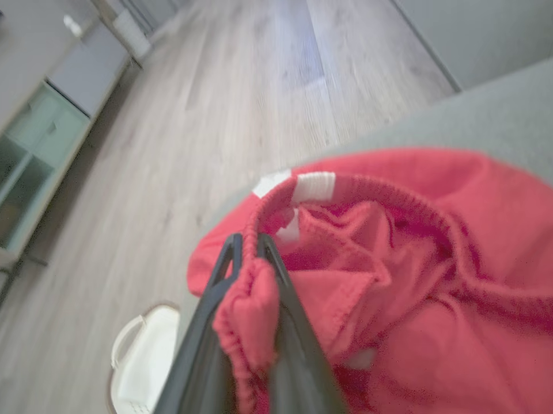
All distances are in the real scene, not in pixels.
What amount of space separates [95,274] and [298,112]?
100.6cm

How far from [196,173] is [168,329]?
64.9 cm

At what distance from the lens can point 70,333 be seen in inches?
36.57

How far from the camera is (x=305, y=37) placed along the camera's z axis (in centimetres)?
127.9

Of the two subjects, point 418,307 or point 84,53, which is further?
point 84,53

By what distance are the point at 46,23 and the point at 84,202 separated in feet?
5.50

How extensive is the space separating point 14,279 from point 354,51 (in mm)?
2037

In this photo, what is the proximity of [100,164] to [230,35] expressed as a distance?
3.780 ft

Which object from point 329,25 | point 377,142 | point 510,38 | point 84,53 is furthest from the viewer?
point 84,53

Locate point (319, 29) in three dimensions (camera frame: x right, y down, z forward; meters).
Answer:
(0.184, -0.764, 1.250)

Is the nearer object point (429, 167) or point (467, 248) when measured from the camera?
point (467, 248)

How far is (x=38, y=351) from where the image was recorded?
0.96 metres

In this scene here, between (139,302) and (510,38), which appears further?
(139,302)

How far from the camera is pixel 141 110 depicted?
1.83 metres

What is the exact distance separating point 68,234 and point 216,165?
97.4cm

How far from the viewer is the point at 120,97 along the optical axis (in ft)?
7.53

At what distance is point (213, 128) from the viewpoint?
1235 millimetres

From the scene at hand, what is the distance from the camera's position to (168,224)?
39.62 inches

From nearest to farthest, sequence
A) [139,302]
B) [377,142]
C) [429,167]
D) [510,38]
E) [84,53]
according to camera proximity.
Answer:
[429,167] → [377,142] → [510,38] → [139,302] → [84,53]

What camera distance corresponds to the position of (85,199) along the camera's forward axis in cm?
149.7

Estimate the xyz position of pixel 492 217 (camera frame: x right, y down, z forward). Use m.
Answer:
(0.090, 0.005, 0.123)

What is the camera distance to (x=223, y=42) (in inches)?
69.39

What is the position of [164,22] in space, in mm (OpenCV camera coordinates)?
(-1240, -2055, 3052)
